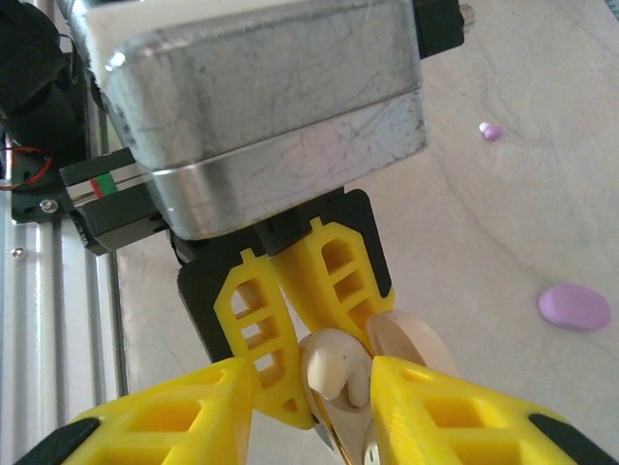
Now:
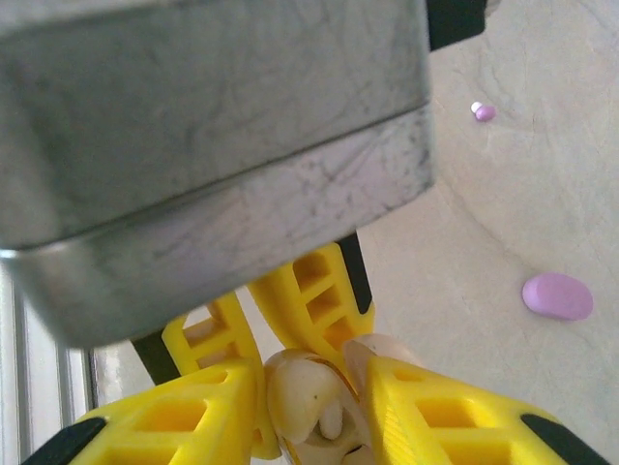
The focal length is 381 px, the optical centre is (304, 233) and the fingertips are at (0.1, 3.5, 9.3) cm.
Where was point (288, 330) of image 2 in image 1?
[316, 315]
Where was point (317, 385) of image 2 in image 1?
[345, 347]
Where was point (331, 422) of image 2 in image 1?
[358, 388]
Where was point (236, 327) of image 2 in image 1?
[275, 301]
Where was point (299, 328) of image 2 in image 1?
[327, 306]
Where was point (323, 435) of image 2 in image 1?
[351, 402]
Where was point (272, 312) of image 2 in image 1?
[302, 301]
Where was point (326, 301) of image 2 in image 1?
[351, 287]
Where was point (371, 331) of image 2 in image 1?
[392, 308]
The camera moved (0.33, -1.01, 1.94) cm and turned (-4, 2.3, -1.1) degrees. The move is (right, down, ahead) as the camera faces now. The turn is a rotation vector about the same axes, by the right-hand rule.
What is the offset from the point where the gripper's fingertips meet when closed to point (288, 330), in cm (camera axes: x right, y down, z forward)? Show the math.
Same point in image 1: (316, 315)
Lens distortion: small
With the camera's turn undone = (316, 315) rotated by (4, -2.3, 1.1) degrees = (299, 288)
Disparity in y = 288 − 330 = -42 px
Pixels from centre = 288 − 233 = 55 px
Depth = (focal length × move down − pixels from centre × move ahead) ÷ disparity = (381 × (-1.01) − 55 × 1.94) ÷ (-42) = (-384.81 − 106.7) ÷ (-42) = -491.51 ÷ (-42) = 11.7 cm
Right of the camera = (x − centre x) × depth ÷ focal length = (288 − 304) × 11.7 ÷ 381 = -0.5 cm
Down from the camera = (y − centre y) × depth ÷ focal length = (330 − 233) × 11.7 ÷ 381 = 3.0 cm
From the fingertips = (right, down, depth) − fingertips = (-0.5, 3.0, 11.7) − (0.1, 3.5, 9.3) = (-0.6, -0.5, 2.4) cm
Would the fingertips close on that exact spot? no
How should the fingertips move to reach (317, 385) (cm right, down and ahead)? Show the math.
Same point in image 1: (345, 347)
Lens distortion: small
With the camera's turn undone = (345, 347) rotated by (4, -2.3, 1.1) degrees = (327, 319)
Disparity in y = 319 − 385 = -66 px
Pixels from centre = 319 − 233 = 86 px
Depth = (focal length × move down − pixels from centre × move ahead) ÷ disparity = (381 × (-1.01) − 86 × 1.94) ÷ (-66) = (-384.81 − 166.84) ÷ (-66) = -551.65 ÷ (-66) = 8.4 cm
Right of the camera = (x − centre x) × depth ÷ focal length = (317 − 304) × 8.4 ÷ 381 = 0.3 cm
Down from the camera = (y − centre y) × depth ÷ focal length = (385 − 233) × 8.4 ÷ 381 = 3.4 cm
From the fingertips = (right, down, depth) − fingertips = (0.3, 3.4, 8.4) − (0.1, 3.5, 9.3) = (0.2, -0.1, -0.9) cm
Would the fingertips close on that exact spot? yes
